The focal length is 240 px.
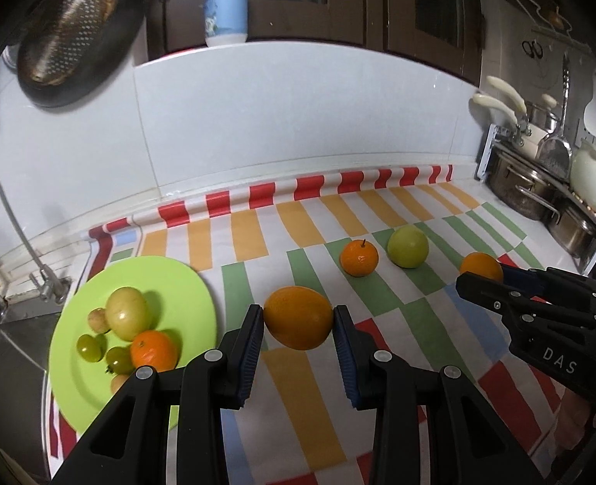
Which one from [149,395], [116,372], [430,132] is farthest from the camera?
[430,132]

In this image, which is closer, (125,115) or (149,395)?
(149,395)

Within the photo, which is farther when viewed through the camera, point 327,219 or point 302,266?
point 327,219

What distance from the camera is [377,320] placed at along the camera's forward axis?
0.207 meters

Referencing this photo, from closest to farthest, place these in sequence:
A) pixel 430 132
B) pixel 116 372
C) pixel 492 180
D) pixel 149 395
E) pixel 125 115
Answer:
pixel 149 395 < pixel 116 372 < pixel 125 115 < pixel 430 132 < pixel 492 180

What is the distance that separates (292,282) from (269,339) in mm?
69

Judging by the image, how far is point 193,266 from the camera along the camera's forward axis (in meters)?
0.263

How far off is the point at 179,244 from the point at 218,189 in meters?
0.097

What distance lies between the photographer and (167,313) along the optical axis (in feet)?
0.673

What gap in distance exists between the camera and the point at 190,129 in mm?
273

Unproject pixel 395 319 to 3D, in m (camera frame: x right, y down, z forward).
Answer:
(0.094, 0.074, 0.206)

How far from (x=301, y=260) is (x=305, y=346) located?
0.165m

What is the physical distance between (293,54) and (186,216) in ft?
0.921

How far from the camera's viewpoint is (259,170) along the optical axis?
0.347 meters

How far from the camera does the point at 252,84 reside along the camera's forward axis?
26.2 cm

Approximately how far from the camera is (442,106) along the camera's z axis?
35.9 cm

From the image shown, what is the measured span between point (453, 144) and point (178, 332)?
0.612 metres

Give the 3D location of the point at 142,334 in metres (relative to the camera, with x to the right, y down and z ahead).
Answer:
(-0.128, 0.074, 0.153)

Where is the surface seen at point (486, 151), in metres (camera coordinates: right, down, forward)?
(0.473, -0.236, 0.427)

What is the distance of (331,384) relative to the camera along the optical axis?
16.2 centimetres

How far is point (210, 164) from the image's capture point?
31.5 centimetres

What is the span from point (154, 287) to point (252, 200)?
0.191 m

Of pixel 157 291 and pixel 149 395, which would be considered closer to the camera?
pixel 149 395
